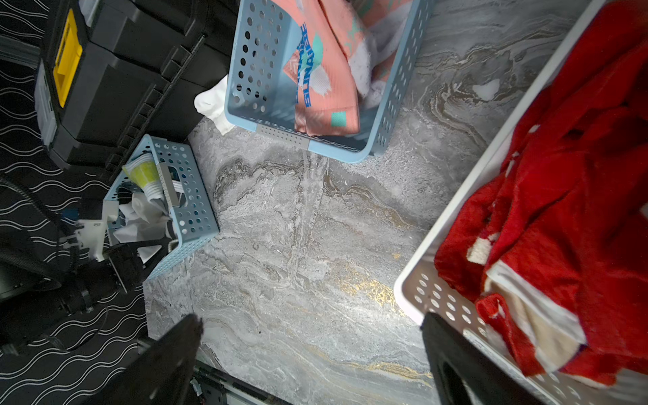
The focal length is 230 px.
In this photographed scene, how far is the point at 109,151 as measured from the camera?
41.7cm

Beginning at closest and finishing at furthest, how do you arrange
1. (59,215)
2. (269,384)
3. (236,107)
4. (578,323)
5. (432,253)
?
(578,323), (432,253), (236,107), (269,384), (59,215)

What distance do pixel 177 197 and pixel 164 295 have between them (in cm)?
31.8

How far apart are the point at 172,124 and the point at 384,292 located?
0.455 m

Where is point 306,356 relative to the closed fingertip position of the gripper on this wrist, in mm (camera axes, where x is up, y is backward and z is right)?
(-182, -261, -13)

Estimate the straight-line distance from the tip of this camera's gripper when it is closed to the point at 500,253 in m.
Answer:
0.172

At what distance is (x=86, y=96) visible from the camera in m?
0.320

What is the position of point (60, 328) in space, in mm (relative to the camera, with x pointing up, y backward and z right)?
(-297, -551, -619)

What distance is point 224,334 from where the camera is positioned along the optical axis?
18.05 inches

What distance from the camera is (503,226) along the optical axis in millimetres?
172

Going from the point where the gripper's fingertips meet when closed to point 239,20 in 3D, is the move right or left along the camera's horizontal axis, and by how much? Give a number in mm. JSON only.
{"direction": "left", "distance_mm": 92}

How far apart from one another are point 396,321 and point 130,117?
49.7 centimetres

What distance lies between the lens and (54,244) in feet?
1.836

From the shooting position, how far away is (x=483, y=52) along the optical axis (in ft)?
0.731

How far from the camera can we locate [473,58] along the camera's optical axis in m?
0.227

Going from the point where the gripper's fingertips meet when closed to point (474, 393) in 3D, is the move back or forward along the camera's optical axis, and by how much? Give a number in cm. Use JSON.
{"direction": "back", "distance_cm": 2.8}

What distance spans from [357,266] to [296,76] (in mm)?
255

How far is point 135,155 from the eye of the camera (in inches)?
17.70

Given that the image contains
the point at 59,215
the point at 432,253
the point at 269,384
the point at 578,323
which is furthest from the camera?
the point at 59,215

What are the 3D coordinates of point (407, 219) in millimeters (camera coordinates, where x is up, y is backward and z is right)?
(-24, -269, 111)

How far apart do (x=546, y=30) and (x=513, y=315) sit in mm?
230

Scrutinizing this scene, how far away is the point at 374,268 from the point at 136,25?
39.4 centimetres

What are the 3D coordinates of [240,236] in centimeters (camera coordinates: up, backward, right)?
(-6.6, -41.9, -13.6)

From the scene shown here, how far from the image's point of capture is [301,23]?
260 millimetres

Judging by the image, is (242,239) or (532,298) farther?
(242,239)

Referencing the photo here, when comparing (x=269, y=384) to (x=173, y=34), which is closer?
(x=173, y=34)

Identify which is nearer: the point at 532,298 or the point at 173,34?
the point at 532,298
